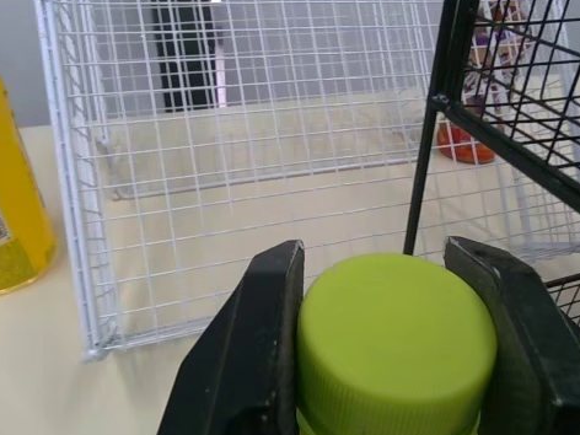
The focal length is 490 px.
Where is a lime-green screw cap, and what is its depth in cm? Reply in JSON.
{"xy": [393, 355], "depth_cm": 6.7}
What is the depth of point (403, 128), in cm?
45.1
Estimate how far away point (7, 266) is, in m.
0.273
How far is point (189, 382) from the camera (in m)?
0.061
